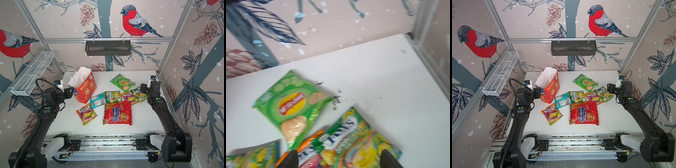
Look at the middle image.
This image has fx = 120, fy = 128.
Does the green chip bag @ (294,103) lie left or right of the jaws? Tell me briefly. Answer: Should be left.
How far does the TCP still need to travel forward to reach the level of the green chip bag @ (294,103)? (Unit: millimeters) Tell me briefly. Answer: Around 222 mm to go.
